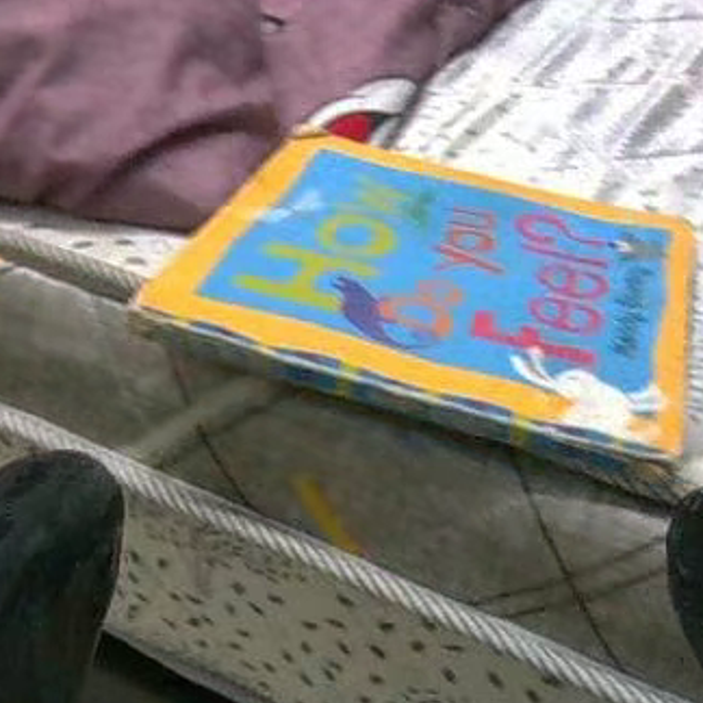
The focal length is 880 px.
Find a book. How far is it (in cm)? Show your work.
Location: (432, 289)
Opposite edges: (210, 219), (689, 351)
Size in pixels = √((689 − 210)² + (351 − 219)²) = 497 px
Physical size ≈ 19.5 cm
Depth = focal length × physical size / size in pixels = 880 × 19.5 / 497 = 34.5 cm
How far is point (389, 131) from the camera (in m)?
0.453
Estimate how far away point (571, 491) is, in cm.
29.0
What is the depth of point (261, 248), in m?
0.348
